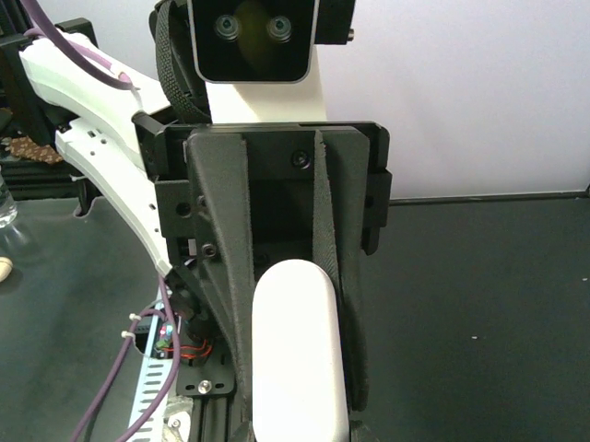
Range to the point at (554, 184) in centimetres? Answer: 82.3 cm
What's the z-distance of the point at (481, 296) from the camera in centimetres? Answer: 58.1 cm
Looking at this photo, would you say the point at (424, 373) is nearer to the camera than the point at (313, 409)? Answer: no
